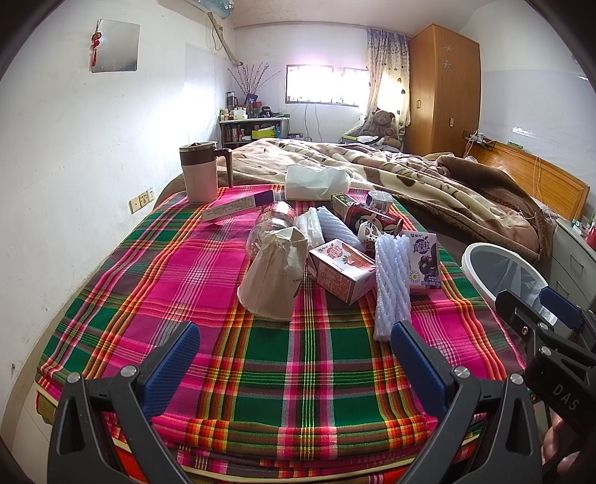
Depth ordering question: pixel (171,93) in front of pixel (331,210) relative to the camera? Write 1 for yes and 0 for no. 0
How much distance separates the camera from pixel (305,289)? The camera is 26.5 cm from pixel (305,289).
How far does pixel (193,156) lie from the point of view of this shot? 41.4 cm or so.
